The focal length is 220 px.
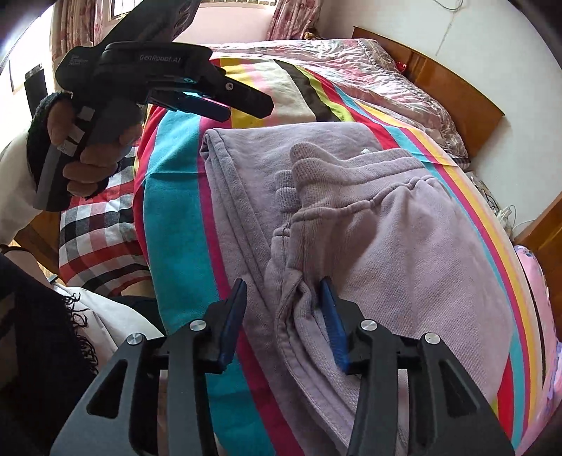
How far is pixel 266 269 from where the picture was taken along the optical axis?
13.3 cm

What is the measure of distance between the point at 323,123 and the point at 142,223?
225 millimetres

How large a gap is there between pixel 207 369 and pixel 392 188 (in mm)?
179

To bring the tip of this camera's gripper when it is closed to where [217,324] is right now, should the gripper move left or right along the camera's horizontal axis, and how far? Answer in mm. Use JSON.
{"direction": "left", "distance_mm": 27}

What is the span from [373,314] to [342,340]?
0.055 meters

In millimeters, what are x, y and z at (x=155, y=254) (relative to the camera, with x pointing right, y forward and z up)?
(-99, 148, -17)

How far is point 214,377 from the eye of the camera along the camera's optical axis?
0.111 meters

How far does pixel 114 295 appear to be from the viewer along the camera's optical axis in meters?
0.395

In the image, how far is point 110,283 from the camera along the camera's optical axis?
37.5 cm

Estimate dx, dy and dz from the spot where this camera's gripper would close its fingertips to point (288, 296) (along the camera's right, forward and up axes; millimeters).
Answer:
(2, -16, 2)

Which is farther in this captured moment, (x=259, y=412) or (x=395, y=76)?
(x=395, y=76)

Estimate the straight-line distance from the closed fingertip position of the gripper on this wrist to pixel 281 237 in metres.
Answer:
0.033

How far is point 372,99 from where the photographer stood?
2.570ft

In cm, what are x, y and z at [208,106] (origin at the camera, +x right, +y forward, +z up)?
(-7.7, 19.1, 13.3)

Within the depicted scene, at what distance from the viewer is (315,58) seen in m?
1.096

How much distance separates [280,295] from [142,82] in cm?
15.4

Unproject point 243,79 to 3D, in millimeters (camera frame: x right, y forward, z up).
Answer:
(-68, 311, 271)

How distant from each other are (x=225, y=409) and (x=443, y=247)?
0.198 m

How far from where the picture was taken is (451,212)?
15.8cm

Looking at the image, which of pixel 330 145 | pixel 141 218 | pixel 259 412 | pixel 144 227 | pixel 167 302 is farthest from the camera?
pixel 330 145

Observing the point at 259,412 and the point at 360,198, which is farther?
the point at 360,198

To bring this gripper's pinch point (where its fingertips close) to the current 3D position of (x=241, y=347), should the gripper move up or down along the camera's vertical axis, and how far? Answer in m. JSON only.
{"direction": "down", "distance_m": 0.039}

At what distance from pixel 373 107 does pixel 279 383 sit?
972 millimetres

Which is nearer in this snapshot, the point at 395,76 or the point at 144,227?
the point at 144,227

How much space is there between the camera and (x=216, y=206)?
16.4cm

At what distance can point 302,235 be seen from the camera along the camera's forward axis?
124 mm

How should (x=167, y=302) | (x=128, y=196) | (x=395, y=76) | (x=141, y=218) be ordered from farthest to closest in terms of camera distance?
(x=395, y=76) > (x=128, y=196) > (x=141, y=218) > (x=167, y=302)
